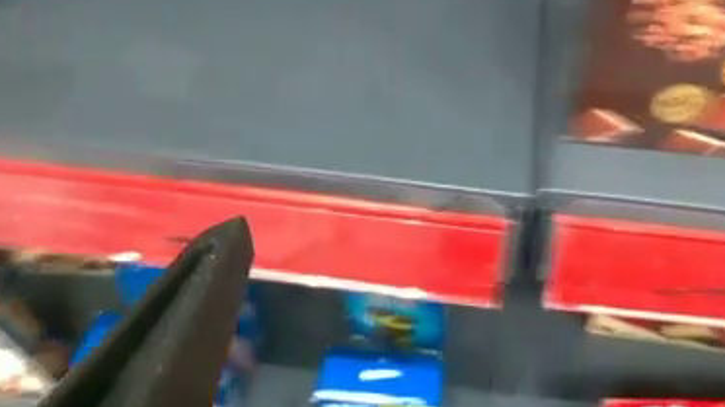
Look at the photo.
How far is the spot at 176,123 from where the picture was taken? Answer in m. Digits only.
0.271

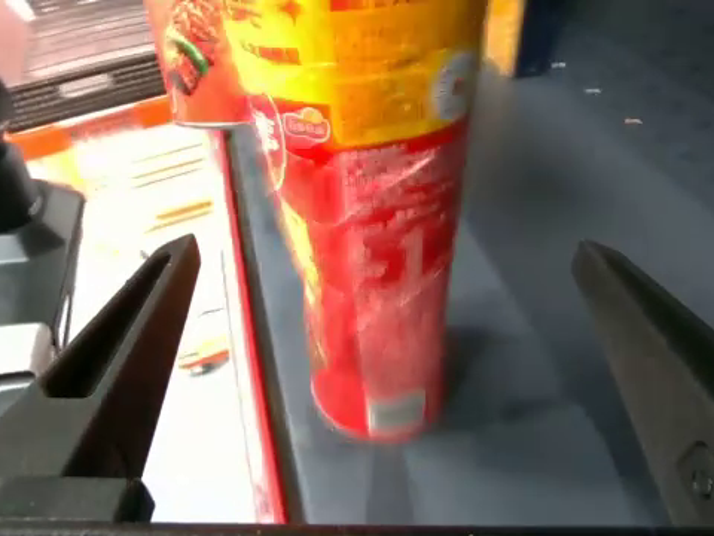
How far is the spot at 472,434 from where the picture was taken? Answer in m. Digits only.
0.208

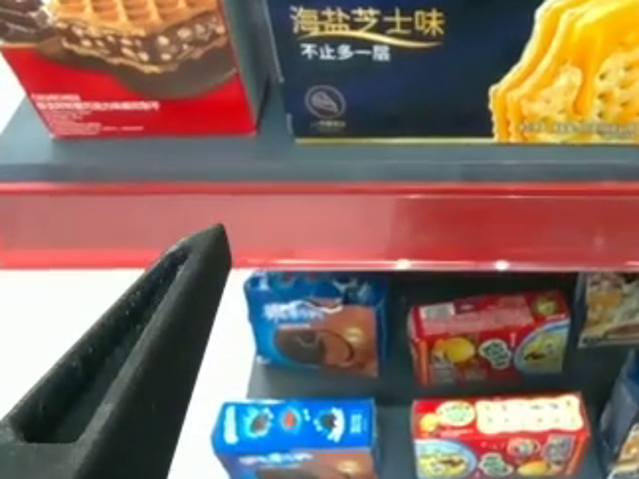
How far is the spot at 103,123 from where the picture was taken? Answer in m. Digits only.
0.264

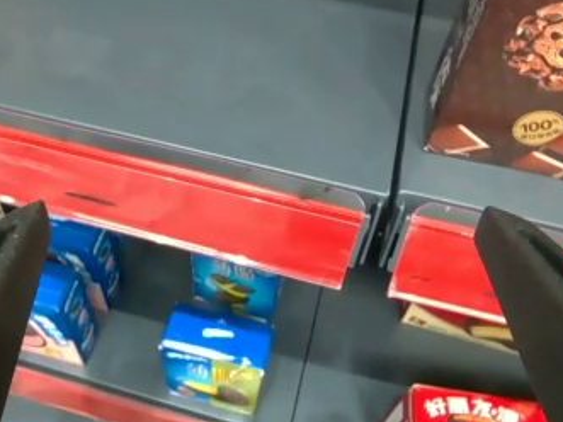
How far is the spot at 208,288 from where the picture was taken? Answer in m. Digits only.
0.583

